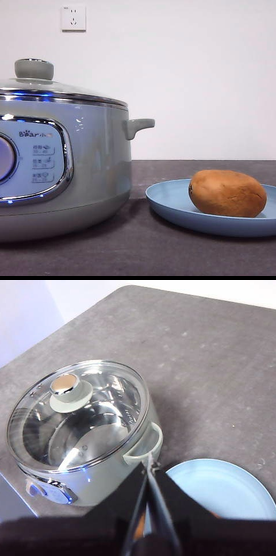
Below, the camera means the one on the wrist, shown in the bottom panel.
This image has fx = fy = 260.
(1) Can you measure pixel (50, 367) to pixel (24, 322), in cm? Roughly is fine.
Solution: About 86 centimeters apart.
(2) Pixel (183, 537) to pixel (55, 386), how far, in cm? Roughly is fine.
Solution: About 37 centimeters, straight-line.
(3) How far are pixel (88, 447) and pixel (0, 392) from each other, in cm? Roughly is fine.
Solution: Looks like 37 centimeters.
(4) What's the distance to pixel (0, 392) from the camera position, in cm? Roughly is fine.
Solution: Roughly 74 centimeters from the viewpoint.
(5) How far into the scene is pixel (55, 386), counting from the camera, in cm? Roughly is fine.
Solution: Roughly 40 centimeters.
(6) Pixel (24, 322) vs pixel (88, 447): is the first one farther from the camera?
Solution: yes
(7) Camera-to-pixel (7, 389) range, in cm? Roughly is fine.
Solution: About 74 centimeters from the camera.
